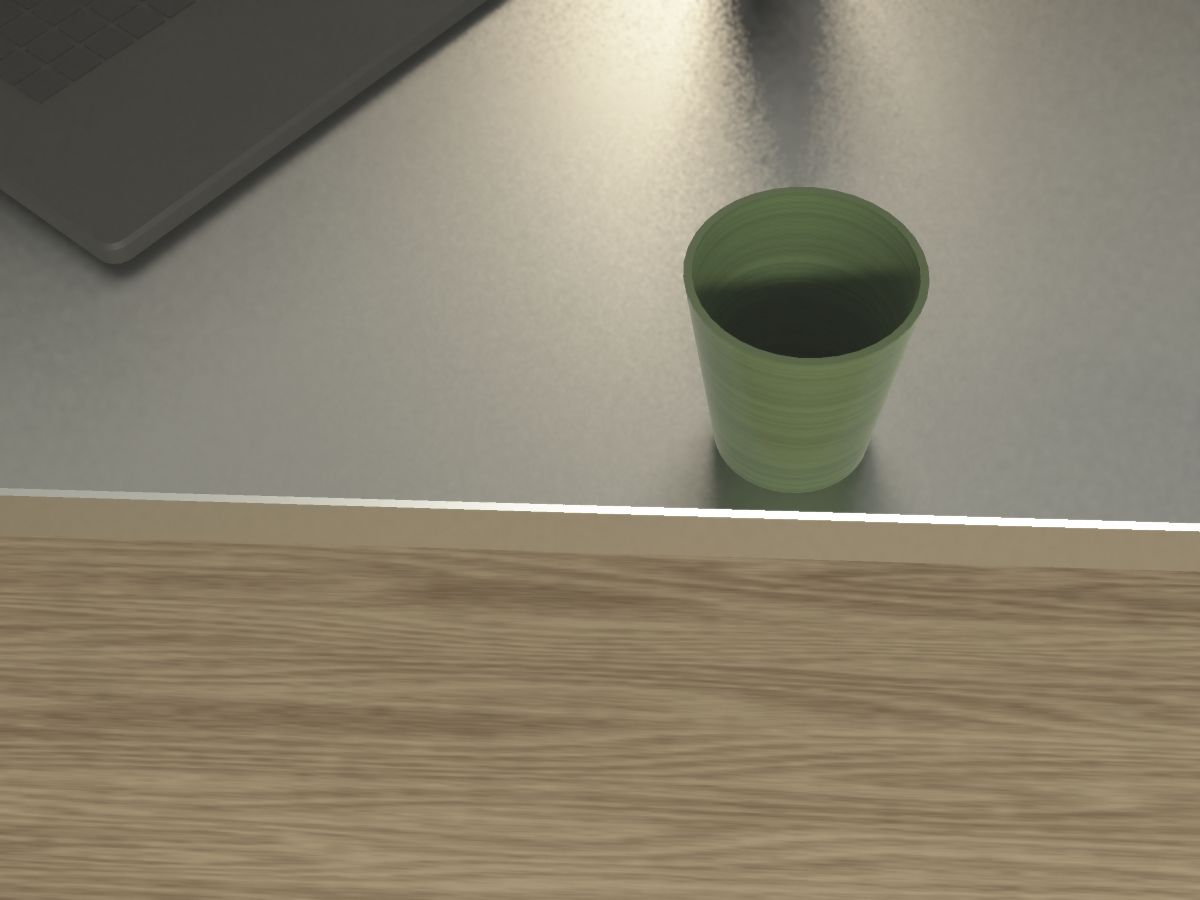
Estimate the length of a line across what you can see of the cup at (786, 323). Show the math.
Physical size ≈ 10.8 cm
Edge pixels: (730, 466), (839, 192)
Size in the image = √((839 − 730)² + (466 − 192)²) = 295 px
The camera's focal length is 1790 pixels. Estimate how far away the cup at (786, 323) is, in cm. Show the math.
Distance from the camera = focal length × physical size ÷ size in the image = 1790 × 10.8 ÷ 295 = 65.5 cm
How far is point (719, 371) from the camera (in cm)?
62.0
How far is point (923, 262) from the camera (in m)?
0.618
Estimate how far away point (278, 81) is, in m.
0.801
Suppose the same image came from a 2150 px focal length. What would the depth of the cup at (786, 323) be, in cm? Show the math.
Distance from the camera = focal length × physical size ÷ size in the image = 2150 × 10.8 ÷ 295 = 78.7 cm
